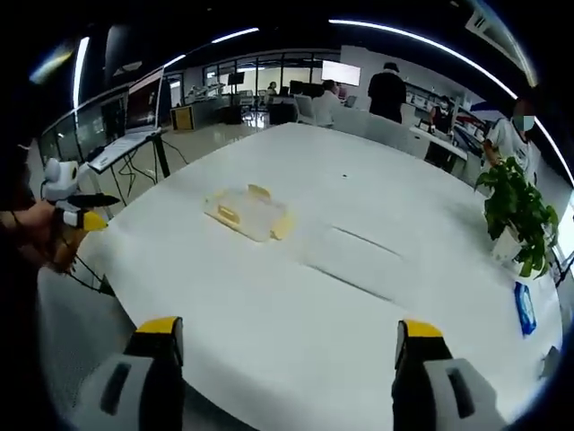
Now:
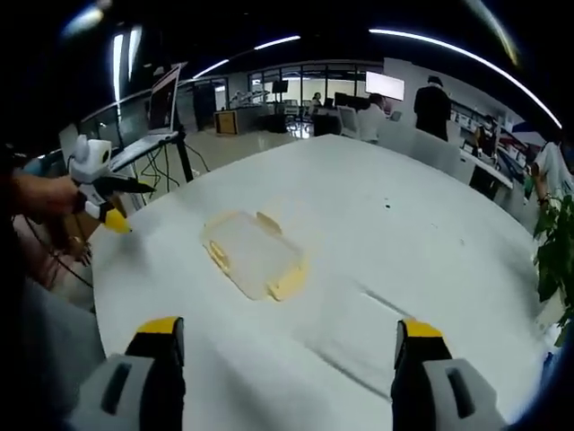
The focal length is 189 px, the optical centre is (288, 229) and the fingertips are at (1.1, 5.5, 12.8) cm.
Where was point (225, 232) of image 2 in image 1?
[228, 200]
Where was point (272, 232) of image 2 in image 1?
[261, 197]
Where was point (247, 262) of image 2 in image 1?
[251, 217]
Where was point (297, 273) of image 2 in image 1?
[285, 220]
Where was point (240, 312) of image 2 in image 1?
[253, 252]
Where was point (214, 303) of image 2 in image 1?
[231, 250]
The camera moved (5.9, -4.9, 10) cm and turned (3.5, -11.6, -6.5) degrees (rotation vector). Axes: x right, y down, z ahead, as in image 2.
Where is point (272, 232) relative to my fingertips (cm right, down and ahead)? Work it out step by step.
Same point in image 1: (261, 197)
Lens distortion: small
With the camera's turn undone = (261, 197) rotated by (-3.5, 11.6, 6.5) degrees = (303, 208)
Shift in x = 303 − 272 = 31 px
Pixels from centre = 303 − 288 = 15 px
Depth = (focal length × move right − pixels from centre × move ahead) / shift = (189 × 5.9 − 15 × 10) / 31 = (1115.1 − 150) / 31 = 965.1 / 31 = 31.1 cm
Right of the camera = (x − centre x) × depth / focal length = (272 − 288) × 31.1 / 189 = -2.6 cm
Down from the camera = (y − centre y) × depth / focal length = (232 − 229) × 31.1 / 189 = 0.5 cm
From the fingertips = (right, down, depth) − fingertips = (-2.6, 0.5, 31.1) − (1.1, 5.5, 12.8) = (-3.7, -5.0, 18.3) cm
Between the fingers? no
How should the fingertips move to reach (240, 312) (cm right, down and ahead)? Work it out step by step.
Same point in image 1: (253, 252)
Lens distortion: too large to triangulate
Estimated depth ≈ 21.2 cm
Right of the camera ≈ -5.8 cm
Down from the camera ≈ 10.3 cm
From the fingertips = (right, down, depth) − fingertips = (-5.8, 10.3, 21.2) − (1.1, 5.5, 12.8) = (-6.9, 4.8, 8.4) cm
Between the fingers? no
